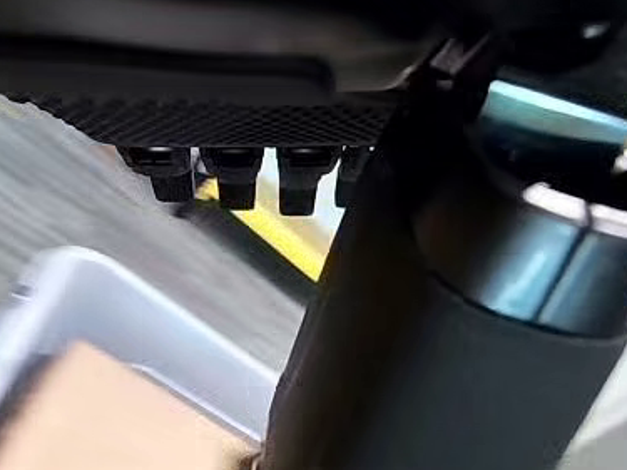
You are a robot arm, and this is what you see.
Input: Which one is closer up, the spot at (325, 383) or the spot at (229, 450)? Use a full sentence.
Output: Comparing how far the spot at (325, 383) and the spot at (229, 450) are from the camera, the nearer is the spot at (325, 383).
Input: Estimate the camera's range to the spot at (29, 382). In cm, please. Use a full sentence.
Output: The spot at (29, 382) appears at a camera distance of 43.9 cm.
Input: The spot at (363, 457) is how far from the camera? In cm, please. Use a full sentence.
Output: Measured from the camera, the spot at (363, 457) is 6.7 cm away.
Input: The spot at (532, 445) is how far from the camera? In cm, please. Use a full sentence.
Output: From the look of it, the spot at (532, 445) is 6.4 cm from the camera.
Input: Depth of the spot at (363, 445) from the viewer? In cm, please. Use a full sentence.
Output: Relative to the camera, the spot at (363, 445) sits at a depth of 6.6 cm.
Input: Quick check: how far is the spot at (325, 47) from the spot at (363, 445)? In cm, please. Use a full sentence.
Output: The distance separating the spot at (325, 47) and the spot at (363, 445) is roughly 4.9 cm.
Input: What is the Euclidean distance between the spot at (532, 445) and the spot at (363, 457)? In cm, please. Use a full sentence.
Output: As the crow flies, the spot at (532, 445) to the spot at (363, 457) is 2.1 cm.
